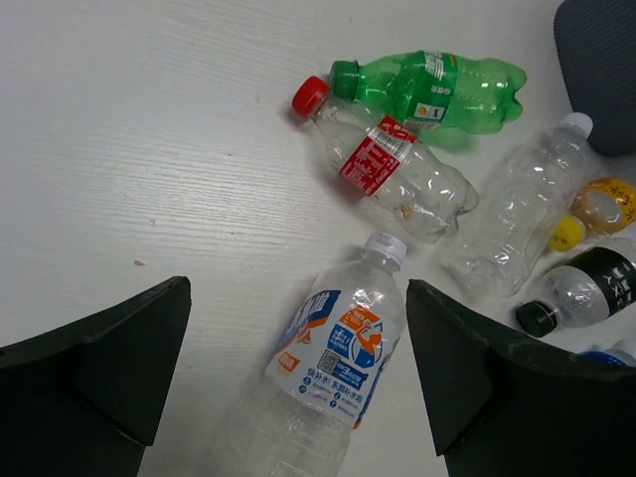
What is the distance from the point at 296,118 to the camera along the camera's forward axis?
315 mm

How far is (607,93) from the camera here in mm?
416

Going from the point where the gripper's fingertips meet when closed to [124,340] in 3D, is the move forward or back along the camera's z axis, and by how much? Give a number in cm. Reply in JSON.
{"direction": "back", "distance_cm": 4.9}

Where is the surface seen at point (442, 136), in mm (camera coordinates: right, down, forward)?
(124, -99, 366)

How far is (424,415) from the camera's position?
1.081ft

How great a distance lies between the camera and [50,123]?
0.829 ft

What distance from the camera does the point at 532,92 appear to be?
16.38 inches

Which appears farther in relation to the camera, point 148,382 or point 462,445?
point 148,382

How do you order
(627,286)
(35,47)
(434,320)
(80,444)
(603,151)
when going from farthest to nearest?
1. (603,151)
2. (627,286)
3. (35,47)
4. (434,320)
5. (80,444)

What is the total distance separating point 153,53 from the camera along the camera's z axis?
28.1 centimetres

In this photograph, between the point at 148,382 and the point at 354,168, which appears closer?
the point at 148,382

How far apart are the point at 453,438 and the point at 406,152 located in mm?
211

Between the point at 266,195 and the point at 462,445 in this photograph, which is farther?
the point at 266,195

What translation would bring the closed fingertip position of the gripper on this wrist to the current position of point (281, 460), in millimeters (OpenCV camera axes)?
(-11, 108, 72)

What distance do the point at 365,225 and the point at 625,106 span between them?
12.78 inches

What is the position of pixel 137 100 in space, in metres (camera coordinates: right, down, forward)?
(-0.122, -0.100, 0.273)

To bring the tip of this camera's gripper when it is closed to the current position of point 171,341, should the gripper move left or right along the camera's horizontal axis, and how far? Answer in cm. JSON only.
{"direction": "left", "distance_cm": 4.2}

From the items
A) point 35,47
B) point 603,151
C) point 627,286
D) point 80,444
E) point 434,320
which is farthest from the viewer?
point 603,151

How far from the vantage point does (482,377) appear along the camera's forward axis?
8.1cm

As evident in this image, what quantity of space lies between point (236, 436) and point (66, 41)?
0.296 m

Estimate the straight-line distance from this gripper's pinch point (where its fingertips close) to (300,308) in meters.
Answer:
0.154

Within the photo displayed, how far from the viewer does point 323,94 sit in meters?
0.292

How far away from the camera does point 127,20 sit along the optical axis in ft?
0.907

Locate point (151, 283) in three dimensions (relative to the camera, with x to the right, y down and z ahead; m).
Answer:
(-0.108, 0.028, 0.265)

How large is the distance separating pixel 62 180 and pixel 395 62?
0.833ft

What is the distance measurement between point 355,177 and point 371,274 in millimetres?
75
